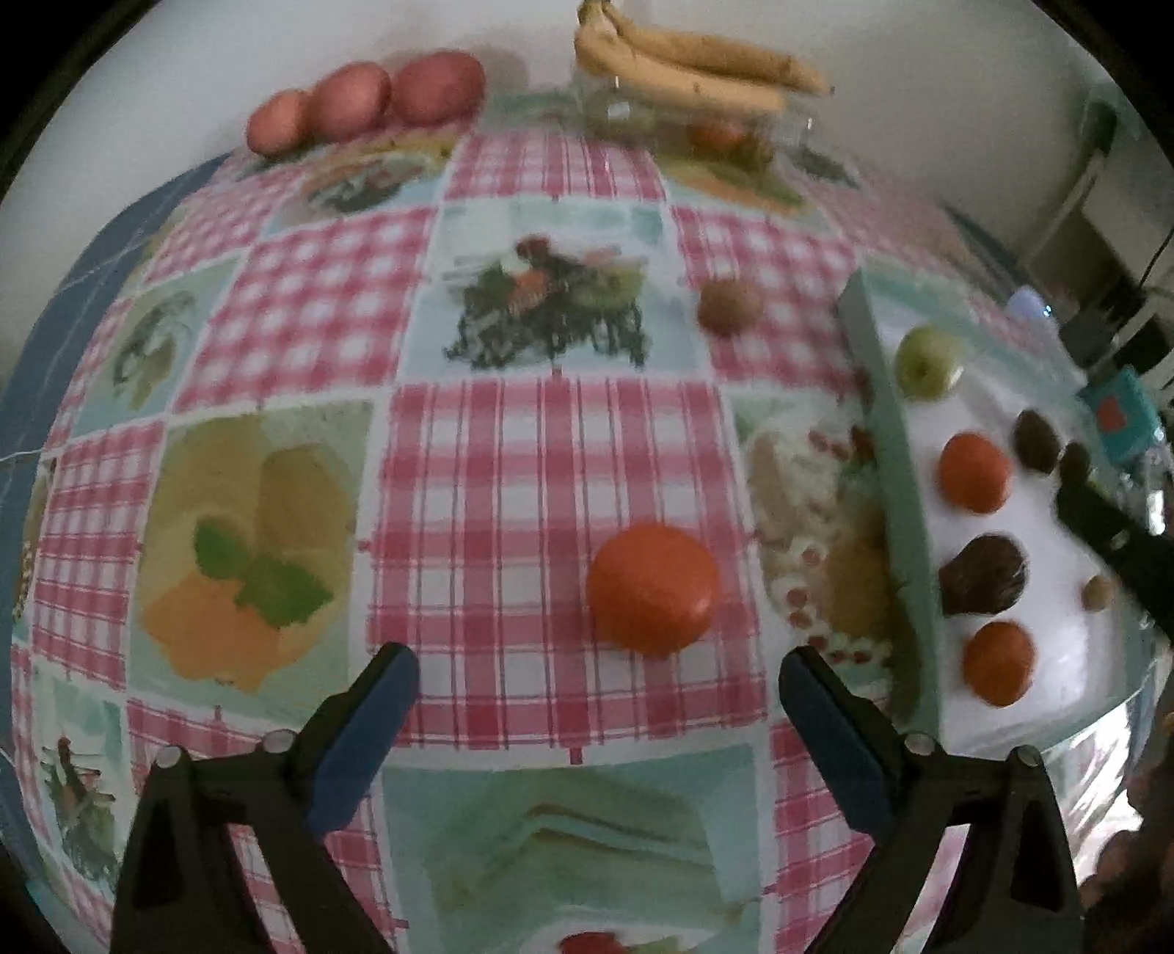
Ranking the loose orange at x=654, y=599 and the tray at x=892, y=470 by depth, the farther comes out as the tray.
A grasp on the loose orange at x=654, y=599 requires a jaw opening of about 3.6 cm.
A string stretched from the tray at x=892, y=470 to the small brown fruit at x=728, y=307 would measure 9.4 cm.
